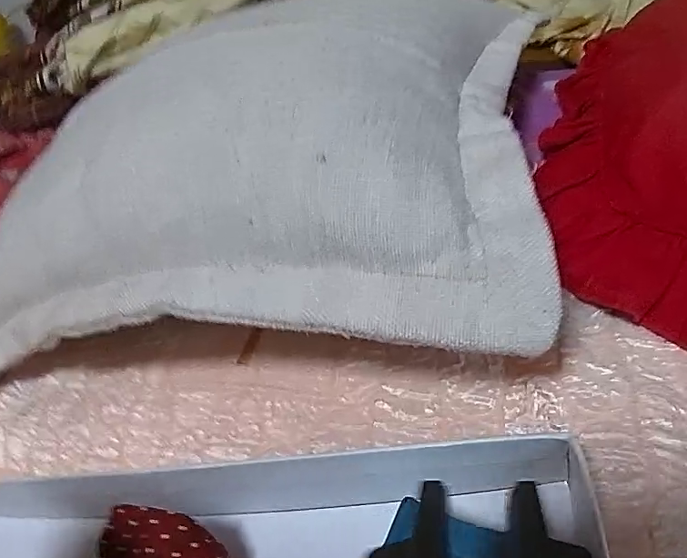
Q: For this image, is the camera closer to the point at (267,418) or not, when compared with the point at (12,289)? (Y/N)
A: Y.
Q: How far is the point at (51,373) from where the picture was taken?
A: Approximately 13.4 inches.
Q: Is it the case that the point at (304,467) lies farther from the camera than the point at (496,370)? (Y/N)
A: N.
Q: In this picture, how far from the camera is the point at (304,143)?
A: Approximately 8.7 inches.
Q: Along the viewing direction, how far away is the point at (294,222)?
A: Approximately 8.3 inches.
Q: Compute the norm of the vector from the point at (267,418) to the point at (496,370).
A: Approximately 4.1 inches.
Q: If you stretched a string from the point at (51,373) straight to the point at (294,222), how long would it be?
A: Approximately 9.3 inches.
